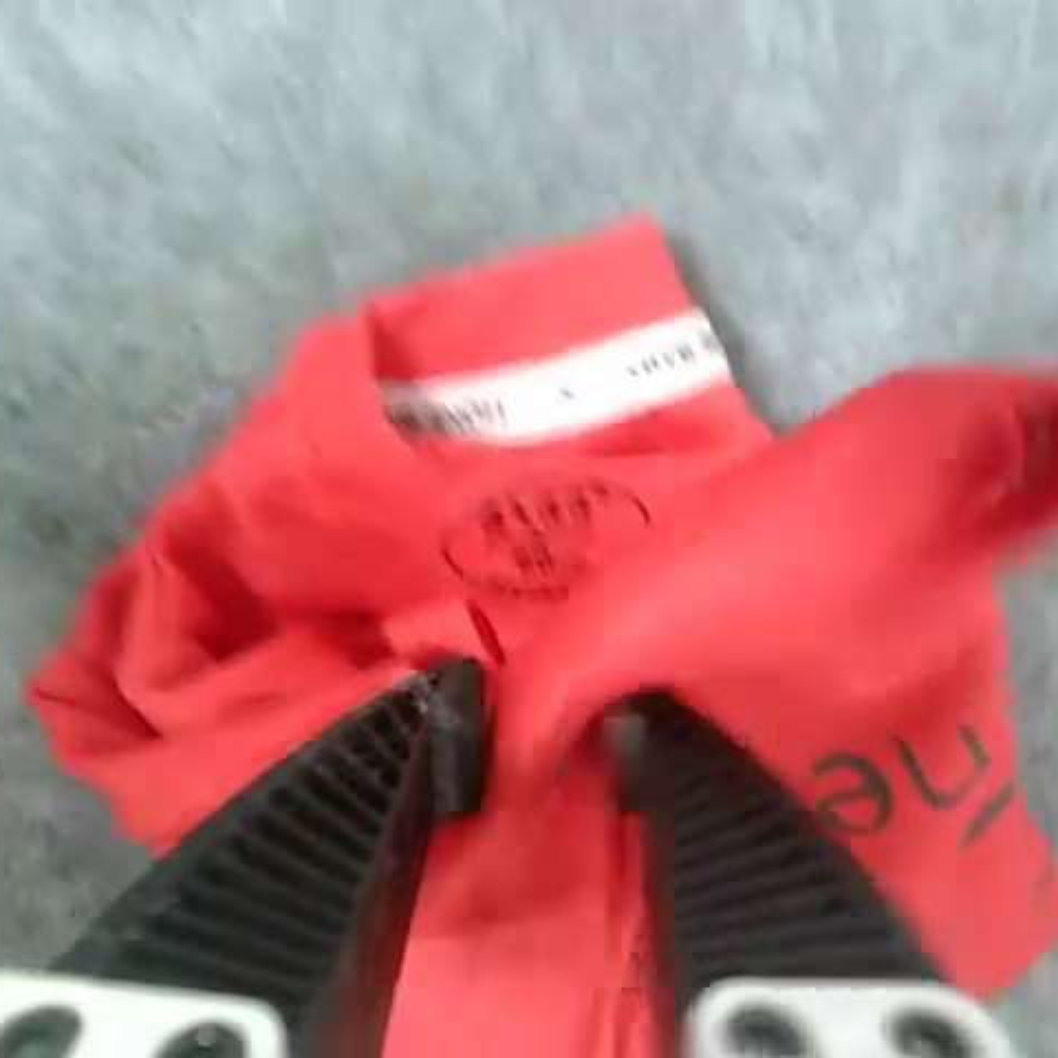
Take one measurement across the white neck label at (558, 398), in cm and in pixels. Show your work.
Actual span ≈ 1.2 cm
Opposite edges: (550, 360), (567, 435)
Span in pixels = sqrt((567 - 550)^2 + (435 - 360)^2) = 77 px
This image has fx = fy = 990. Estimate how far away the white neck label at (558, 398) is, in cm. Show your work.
Depth = focal length * actual span / span in pixels = 990 * 1.2 / 77 = 15.4 cm
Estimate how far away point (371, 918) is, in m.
0.092
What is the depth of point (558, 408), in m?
0.155
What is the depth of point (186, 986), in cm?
7.9
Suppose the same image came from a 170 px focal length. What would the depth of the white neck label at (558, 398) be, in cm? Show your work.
Depth = focal length * actual span / span in pixels = 170 * 1.2 / 77 = 2.6 cm
